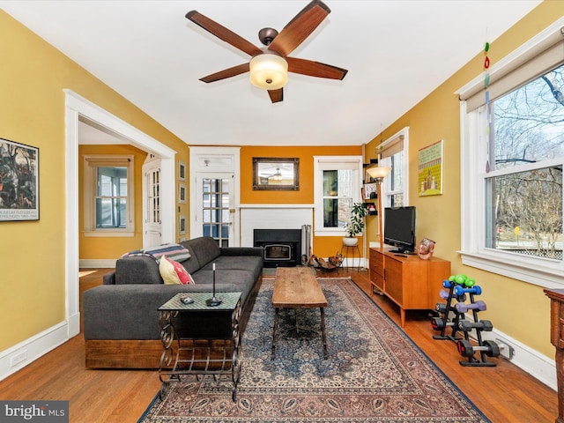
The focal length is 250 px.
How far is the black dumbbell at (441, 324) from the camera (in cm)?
224.4
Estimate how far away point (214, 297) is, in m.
1.640
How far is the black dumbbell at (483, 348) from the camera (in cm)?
189.3
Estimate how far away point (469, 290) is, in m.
2.035
